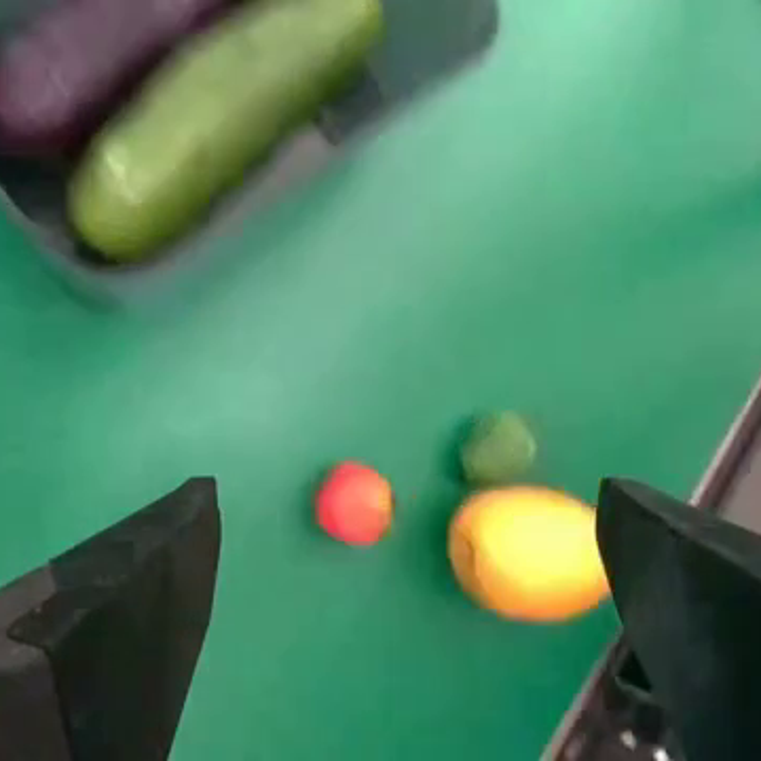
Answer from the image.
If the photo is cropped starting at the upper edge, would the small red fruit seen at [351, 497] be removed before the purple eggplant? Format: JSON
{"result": "no"}
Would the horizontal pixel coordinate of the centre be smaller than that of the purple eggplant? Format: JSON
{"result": "no"}
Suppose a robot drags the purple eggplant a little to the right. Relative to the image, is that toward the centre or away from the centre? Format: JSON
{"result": "toward the centre"}
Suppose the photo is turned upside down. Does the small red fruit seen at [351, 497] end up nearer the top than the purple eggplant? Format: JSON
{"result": "yes"}
